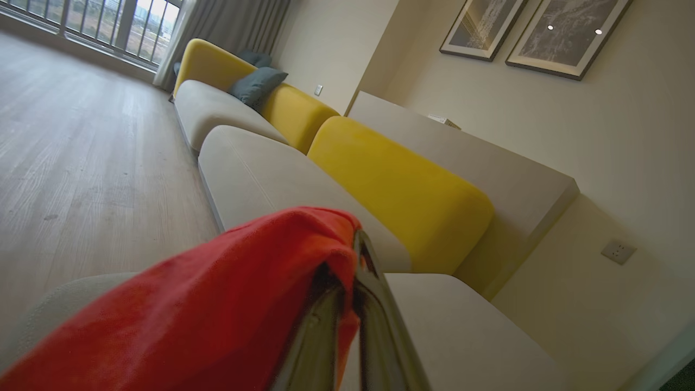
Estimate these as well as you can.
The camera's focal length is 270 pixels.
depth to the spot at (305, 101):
1787 mm
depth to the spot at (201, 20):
2695 mm
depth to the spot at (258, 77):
2198 mm
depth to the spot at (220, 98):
1847 mm
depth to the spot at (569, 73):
1286 mm
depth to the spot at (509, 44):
1524 mm
